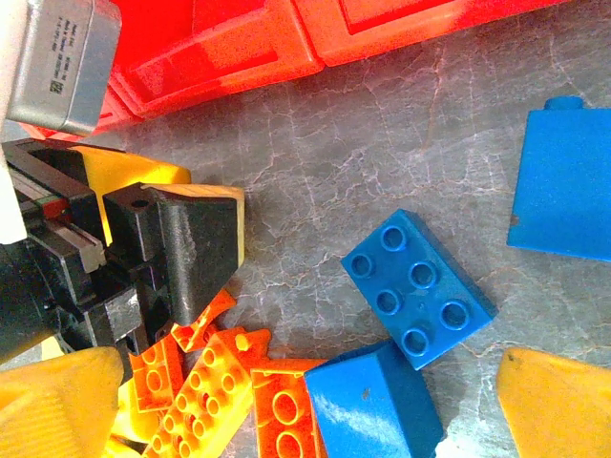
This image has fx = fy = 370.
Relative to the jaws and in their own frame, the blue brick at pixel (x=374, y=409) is 2.1 centimetres right, 3.5 centimetres down and 1.5 centimetres forward.
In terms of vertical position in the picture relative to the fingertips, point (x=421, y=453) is further down.
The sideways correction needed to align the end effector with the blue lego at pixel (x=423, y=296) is 3.8 centimetres right.
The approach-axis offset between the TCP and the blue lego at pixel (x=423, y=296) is 3.5 centimetres.
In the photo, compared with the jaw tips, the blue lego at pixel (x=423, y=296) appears higher.
